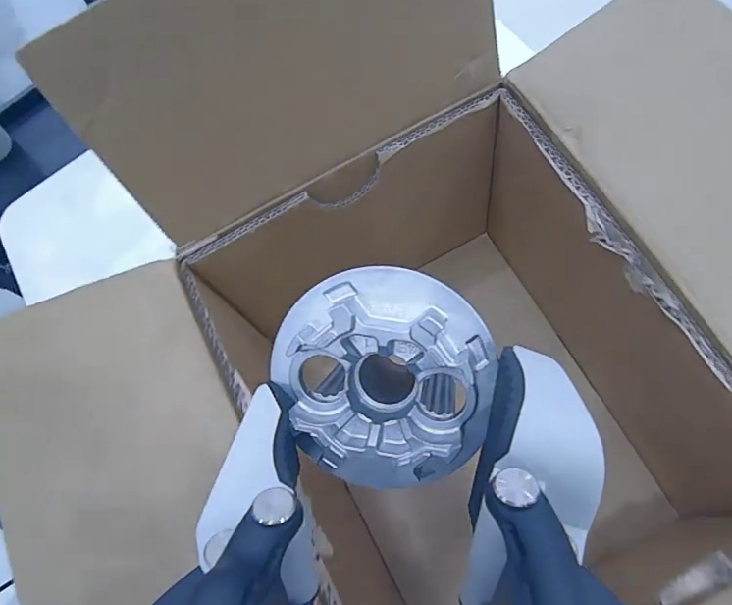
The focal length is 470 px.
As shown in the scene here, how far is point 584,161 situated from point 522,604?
0.848 feet

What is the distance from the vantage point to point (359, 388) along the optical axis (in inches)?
4.77

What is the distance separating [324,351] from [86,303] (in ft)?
0.739

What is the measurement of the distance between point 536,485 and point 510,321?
1.095ft

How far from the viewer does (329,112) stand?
0.287 metres

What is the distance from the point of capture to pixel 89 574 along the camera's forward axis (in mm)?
217

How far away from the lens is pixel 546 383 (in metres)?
0.106

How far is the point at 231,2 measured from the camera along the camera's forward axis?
0.773ft

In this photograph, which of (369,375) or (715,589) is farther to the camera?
(715,589)

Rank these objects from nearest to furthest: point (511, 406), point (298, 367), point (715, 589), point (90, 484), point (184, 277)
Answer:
point (511, 406) → point (298, 367) → point (715, 589) → point (90, 484) → point (184, 277)

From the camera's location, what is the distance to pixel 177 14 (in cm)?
23.0

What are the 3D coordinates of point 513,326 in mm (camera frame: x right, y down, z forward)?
(127, 25, 401)

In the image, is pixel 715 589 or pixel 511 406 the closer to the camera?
pixel 511 406

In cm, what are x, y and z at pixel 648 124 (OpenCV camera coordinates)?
(15.9, -10.0, 26.2)

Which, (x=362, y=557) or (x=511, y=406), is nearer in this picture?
(x=511, y=406)

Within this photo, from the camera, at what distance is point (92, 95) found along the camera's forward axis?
0.768 feet

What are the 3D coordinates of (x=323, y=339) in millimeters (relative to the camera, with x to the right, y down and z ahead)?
(-11, 11, 124)

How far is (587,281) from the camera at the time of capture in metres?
0.306

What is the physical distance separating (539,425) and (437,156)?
0.269 metres

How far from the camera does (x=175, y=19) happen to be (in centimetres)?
23.1

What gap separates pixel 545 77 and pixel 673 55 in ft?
0.241

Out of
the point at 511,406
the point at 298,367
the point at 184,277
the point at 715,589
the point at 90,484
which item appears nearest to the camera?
the point at 511,406

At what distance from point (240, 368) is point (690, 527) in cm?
30.7
